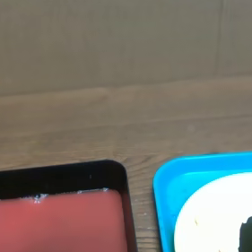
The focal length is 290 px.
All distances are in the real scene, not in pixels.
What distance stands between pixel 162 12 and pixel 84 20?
14.9 centimetres

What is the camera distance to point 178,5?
1.786ft

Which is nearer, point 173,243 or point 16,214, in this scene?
point 173,243

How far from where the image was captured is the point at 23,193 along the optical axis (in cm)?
33.8

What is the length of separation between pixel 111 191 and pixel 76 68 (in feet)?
1.13

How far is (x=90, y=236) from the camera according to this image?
28.9 cm

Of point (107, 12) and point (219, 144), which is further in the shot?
point (107, 12)

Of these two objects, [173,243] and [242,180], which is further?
[242,180]

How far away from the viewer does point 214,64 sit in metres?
0.60

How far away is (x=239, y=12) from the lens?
21.65 inches

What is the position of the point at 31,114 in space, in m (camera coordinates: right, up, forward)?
(-0.181, 0.022, 0.545)

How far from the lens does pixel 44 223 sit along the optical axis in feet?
1.00

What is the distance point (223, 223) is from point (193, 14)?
0.40m

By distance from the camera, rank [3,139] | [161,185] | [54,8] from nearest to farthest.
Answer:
1. [161,185]
2. [3,139]
3. [54,8]

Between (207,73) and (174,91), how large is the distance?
0.09 meters

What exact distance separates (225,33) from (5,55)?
1.463ft

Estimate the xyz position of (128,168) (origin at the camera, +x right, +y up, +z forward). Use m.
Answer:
(0.003, -0.055, 0.386)

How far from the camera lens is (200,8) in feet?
1.79

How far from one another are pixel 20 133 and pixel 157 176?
26.5 centimetres

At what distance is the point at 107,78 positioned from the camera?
61.9 centimetres

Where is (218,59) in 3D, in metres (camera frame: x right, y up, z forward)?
(0.182, 0.132, 0.596)

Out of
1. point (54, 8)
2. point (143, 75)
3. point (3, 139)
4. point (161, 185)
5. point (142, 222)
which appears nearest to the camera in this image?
point (142, 222)

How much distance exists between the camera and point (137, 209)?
1.057ft
